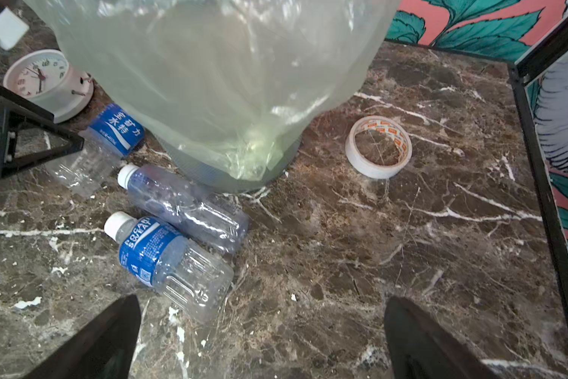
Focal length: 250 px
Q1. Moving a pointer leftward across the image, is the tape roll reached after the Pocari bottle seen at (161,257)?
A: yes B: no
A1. B

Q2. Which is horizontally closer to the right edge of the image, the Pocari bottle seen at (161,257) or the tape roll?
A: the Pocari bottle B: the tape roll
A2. B

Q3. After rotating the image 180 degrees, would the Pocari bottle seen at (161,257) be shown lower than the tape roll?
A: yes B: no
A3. B

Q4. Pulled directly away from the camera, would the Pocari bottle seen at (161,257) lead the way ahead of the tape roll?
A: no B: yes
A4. A

